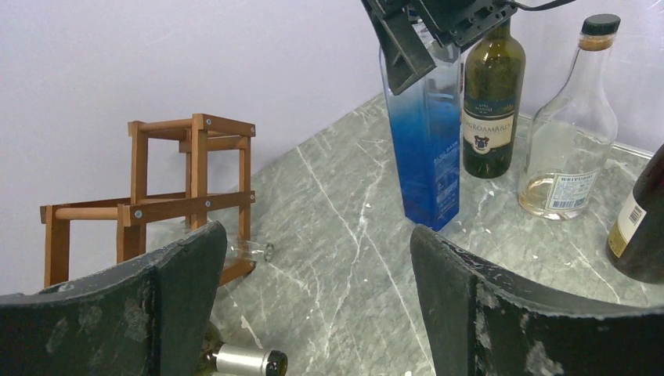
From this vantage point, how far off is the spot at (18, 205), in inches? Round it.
around 20 inches
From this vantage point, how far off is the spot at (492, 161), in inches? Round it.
around 20 inches
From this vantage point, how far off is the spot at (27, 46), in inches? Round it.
around 17 inches
